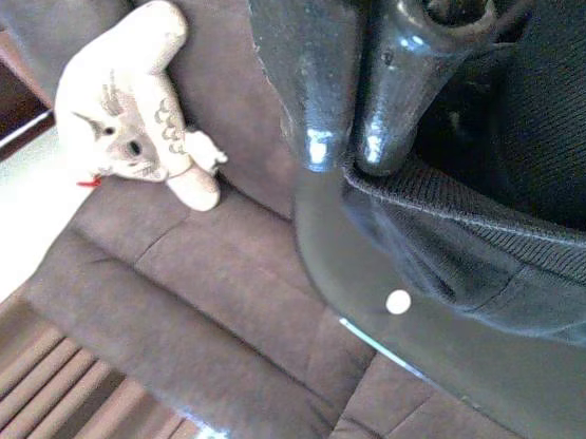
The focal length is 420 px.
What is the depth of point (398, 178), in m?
0.092
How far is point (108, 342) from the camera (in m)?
0.858
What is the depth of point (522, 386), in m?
0.292
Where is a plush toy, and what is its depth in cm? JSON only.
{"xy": [132, 112], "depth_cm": 69.4}
